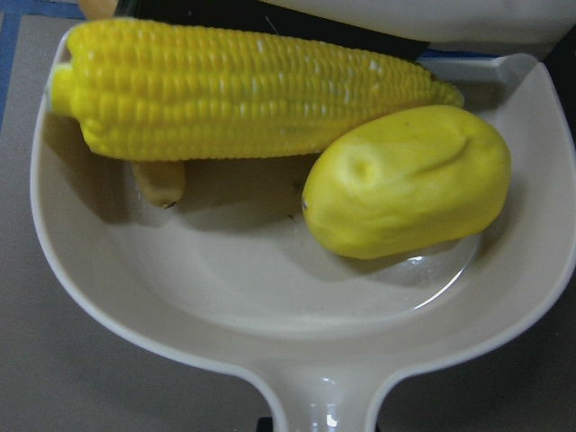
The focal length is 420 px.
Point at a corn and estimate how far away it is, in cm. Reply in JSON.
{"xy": [153, 90], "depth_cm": 14.4}
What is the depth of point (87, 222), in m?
0.193
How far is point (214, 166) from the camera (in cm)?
21.7
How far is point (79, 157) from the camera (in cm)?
19.9
